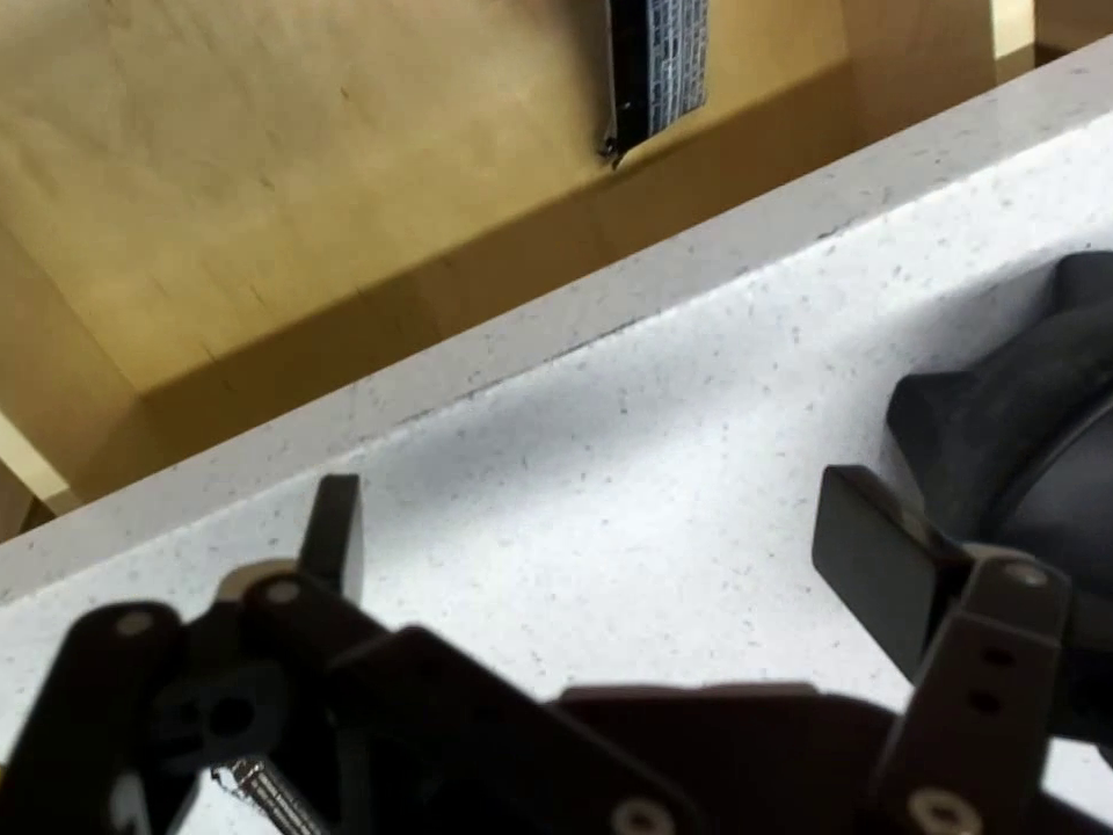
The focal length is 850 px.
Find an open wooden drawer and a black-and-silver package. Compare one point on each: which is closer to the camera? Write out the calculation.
Open wooden drawer: pixel (238, 196), depth ≈ 35.0 cm
Black-and-silver package: pixel (661, 71), depth ≈ 31.2 cm
Comparison: 31.2 < 35.0
Closer to the camera: black-and-silver package
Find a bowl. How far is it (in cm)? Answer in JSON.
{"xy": [1061, 405], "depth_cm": 18.6}
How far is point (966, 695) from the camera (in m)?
0.083
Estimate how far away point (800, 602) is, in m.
0.296
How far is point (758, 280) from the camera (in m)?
0.224
